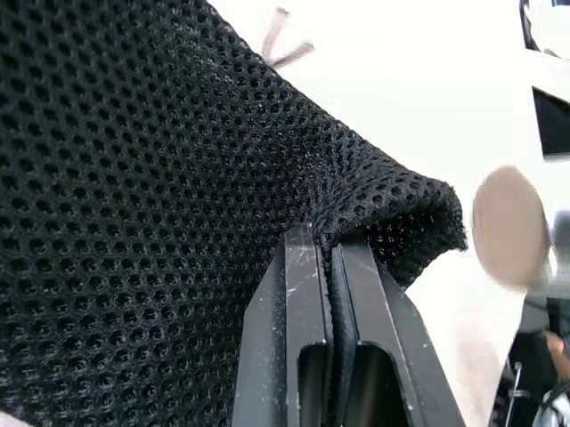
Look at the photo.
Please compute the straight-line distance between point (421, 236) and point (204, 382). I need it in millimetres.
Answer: 66 millimetres
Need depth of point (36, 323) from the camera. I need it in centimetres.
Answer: 7.2 centimetres
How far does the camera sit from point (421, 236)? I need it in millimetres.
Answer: 89 millimetres
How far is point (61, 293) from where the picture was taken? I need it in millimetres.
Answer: 75 millimetres
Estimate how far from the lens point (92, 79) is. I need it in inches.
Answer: 3.4 inches
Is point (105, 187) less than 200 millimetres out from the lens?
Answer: Yes
